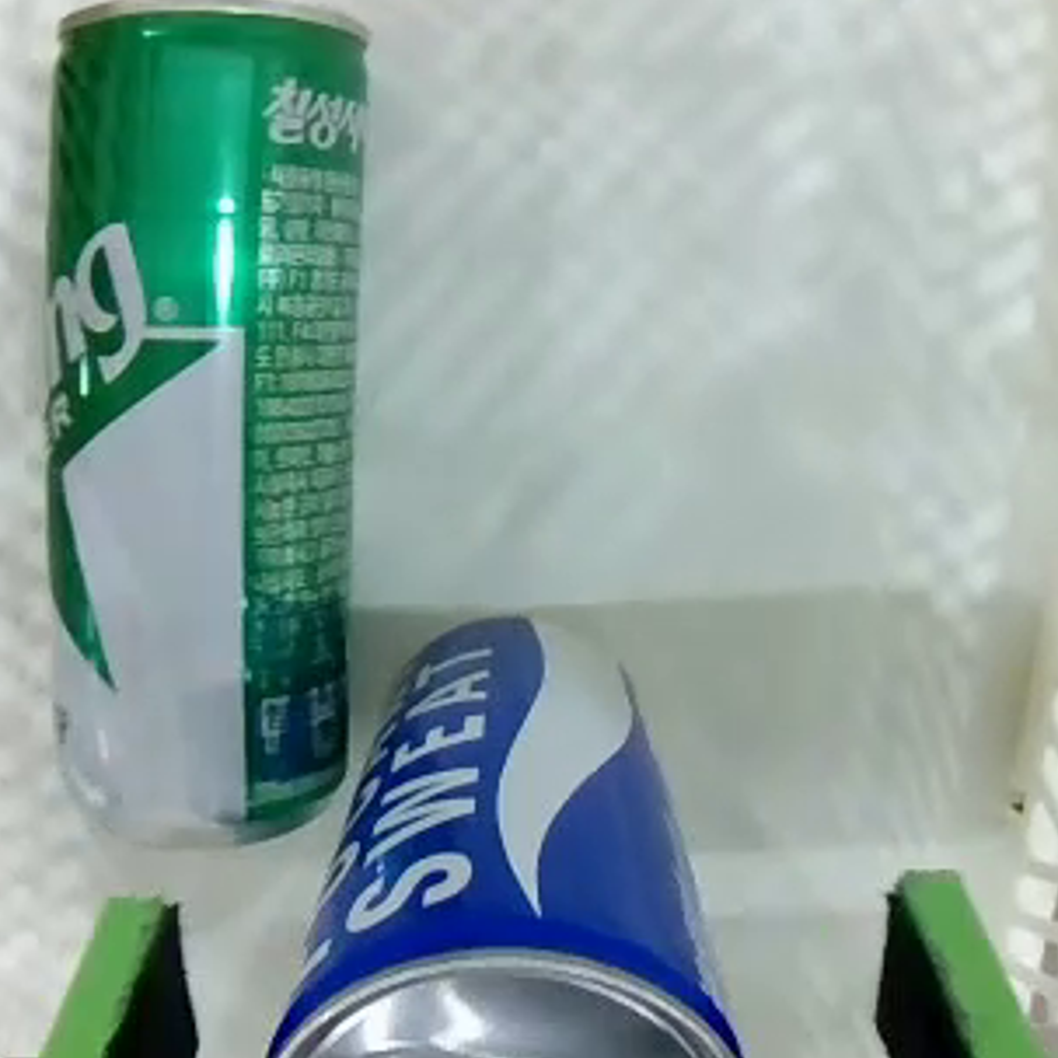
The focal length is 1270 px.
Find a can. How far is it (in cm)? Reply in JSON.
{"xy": [211, 127], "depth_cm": 17.4}
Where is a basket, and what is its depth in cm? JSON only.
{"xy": [1010, 249], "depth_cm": 22.4}
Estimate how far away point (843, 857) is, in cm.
25.2
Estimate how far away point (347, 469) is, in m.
0.21
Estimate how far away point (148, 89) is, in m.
0.17
